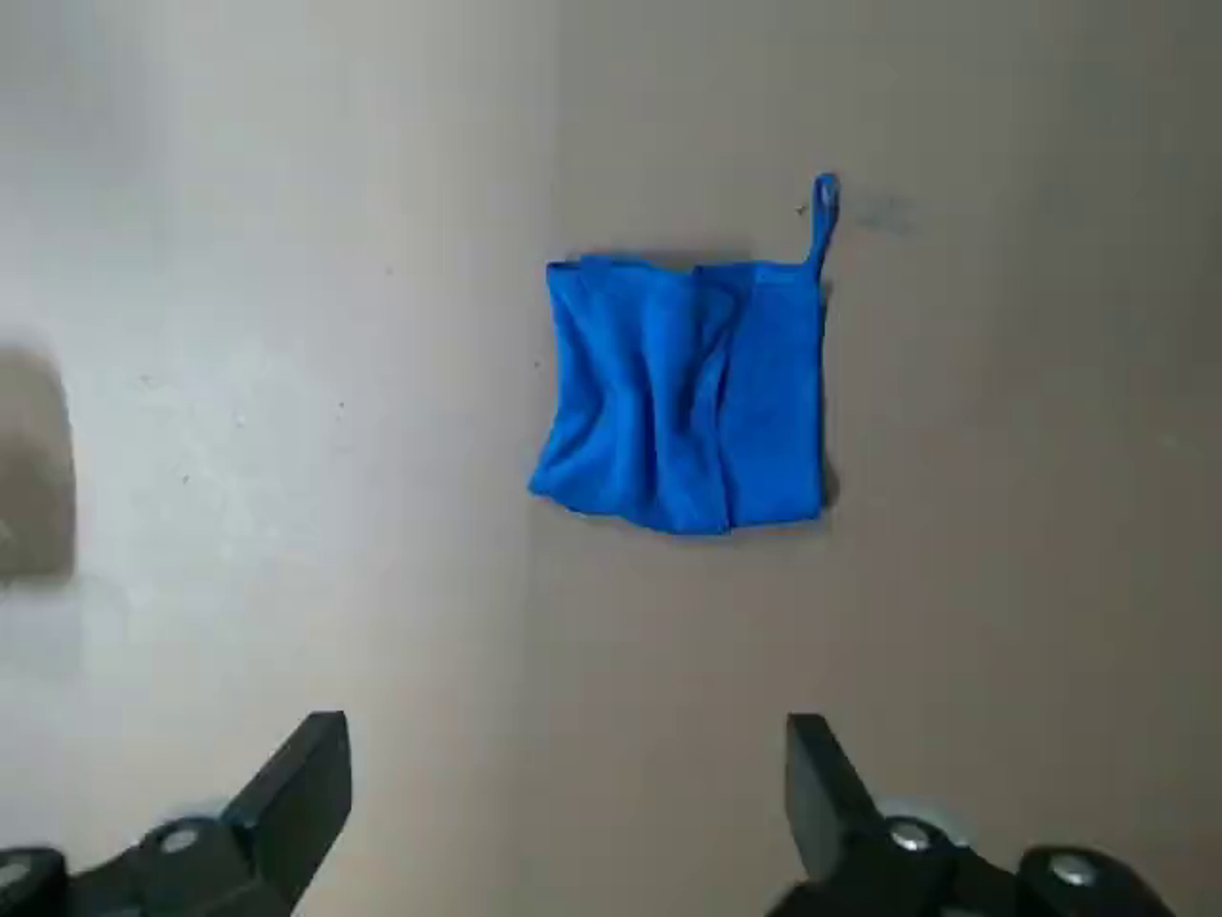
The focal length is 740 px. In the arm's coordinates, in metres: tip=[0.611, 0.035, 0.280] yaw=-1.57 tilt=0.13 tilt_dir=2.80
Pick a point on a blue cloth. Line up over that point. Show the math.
Blue cloth: at (690, 411)
Where the gripper would land: (619, 452)
Gap right in the picture ≈ 0.038 m
Gap up in the picture ≈ 0.022 m
Picture right, in the arm's axes = (cos(yaw), sin(yaw)) = (cos(-1.57), sin(-1.57)) = (0.001, -1.000)
Picture up, in the arm's axes = (-sin(yaw), cos(yaw)) = (1.000, 0.001)
Move = gap right × picture right + gap up × picture up = 0.038 × (0.001, -1.000) + 0.022 × (1.000, 0.001) = (0.022, -0.038) m
New position = tip + move = (0.611, 0.035) + (0.022, -0.038) = (0.633, -0.003) m
Distance to move = √(0.022² + (-0.038)²) = 0.044 m
Already lined up (within 0.02 m)? 0.044 ≥ 0.02, so no
